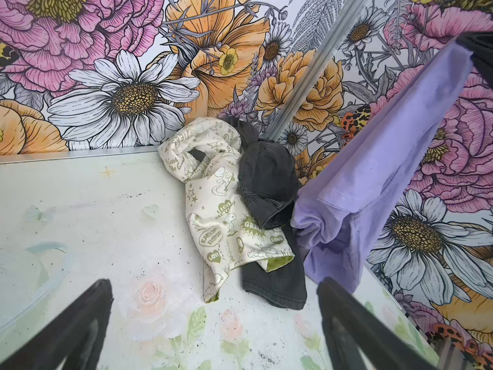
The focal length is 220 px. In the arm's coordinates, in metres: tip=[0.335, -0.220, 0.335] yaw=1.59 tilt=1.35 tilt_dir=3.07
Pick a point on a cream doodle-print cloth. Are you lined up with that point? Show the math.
Cream doodle-print cloth: at (216, 216)
Going straight down, the gripper lands: below the image
Error right in the image ≈ 0.103 m
Error up in the image ≈ 0.254 m
Image right, in the arm's axes = (cos(yaw), sin(yaw)) = (cos(1.59), sin(1.59)) = (-0.019, 1.000)
Image up, in the arm's axes = (-sin(yaw), cos(yaw)) = (-1.000, -0.019)
Move = error right × image right + error up × image up = 0.103 × (-0.019, 1.000) + 0.254 × (-1.000, -0.019) = (-0.256, 0.098) m
Target = tip + move = (0.335, -0.220) + (-0.256, 0.098) = (0.079, -0.122) m
Distance to move = √((-0.256)² + 0.098²) = 0.274 m
Lined up (within 0.02 m)? 0.274 ≥ 0.02, so no
